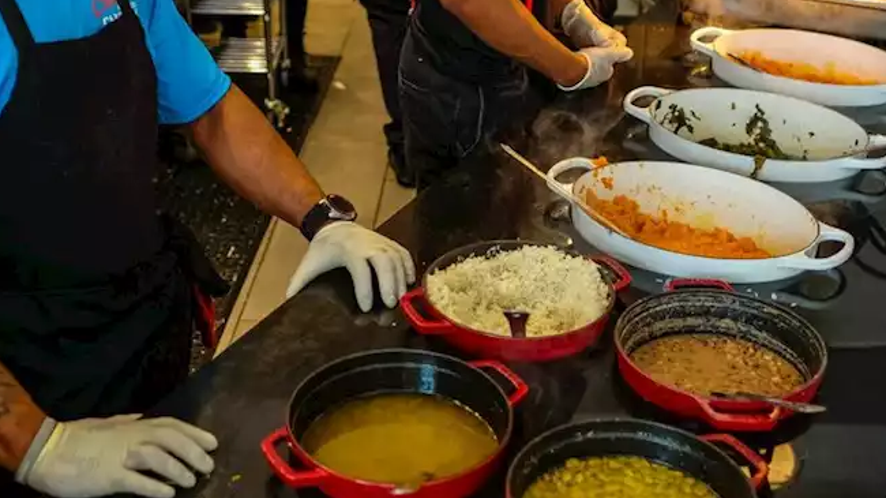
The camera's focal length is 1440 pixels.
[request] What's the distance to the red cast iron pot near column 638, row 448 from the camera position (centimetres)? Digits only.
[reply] 134.5
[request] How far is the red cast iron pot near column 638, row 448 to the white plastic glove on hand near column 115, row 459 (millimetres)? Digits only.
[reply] 488
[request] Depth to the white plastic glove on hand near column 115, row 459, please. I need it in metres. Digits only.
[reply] 1.340
